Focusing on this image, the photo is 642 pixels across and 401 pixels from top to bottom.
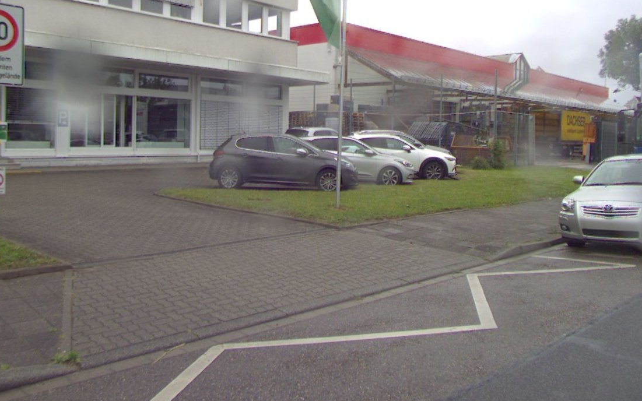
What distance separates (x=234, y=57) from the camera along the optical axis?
24885 millimetres

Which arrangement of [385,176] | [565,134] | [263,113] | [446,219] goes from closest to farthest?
[446,219] < [385,176] < [263,113] < [565,134]

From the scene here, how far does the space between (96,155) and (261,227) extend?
13.4 metres

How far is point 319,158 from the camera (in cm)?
1469

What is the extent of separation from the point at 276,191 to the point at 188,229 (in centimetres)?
517

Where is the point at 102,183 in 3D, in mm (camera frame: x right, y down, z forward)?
(-5669, -387, 14537)

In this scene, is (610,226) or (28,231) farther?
(610,226)

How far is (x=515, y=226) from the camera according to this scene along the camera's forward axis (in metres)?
10.8

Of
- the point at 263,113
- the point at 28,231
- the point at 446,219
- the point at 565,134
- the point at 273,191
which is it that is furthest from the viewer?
the point at 565,134

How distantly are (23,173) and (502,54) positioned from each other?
57.9 m

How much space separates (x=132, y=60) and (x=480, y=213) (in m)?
13.2

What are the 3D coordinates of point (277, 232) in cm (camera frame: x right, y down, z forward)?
(-68, 46, 894)

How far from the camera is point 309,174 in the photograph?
14678 millimetres

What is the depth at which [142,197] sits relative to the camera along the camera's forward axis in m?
12.4

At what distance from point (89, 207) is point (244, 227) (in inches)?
134

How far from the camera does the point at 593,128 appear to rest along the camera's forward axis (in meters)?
44.2

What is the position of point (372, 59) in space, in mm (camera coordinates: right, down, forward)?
(3812, -10273, 43749)

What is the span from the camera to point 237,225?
30.8ft

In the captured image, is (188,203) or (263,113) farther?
(263,113)

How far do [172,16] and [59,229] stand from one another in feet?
53.2

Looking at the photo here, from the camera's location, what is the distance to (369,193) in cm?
1404

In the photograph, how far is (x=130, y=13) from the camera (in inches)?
817

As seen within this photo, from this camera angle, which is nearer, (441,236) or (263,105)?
(441,236)
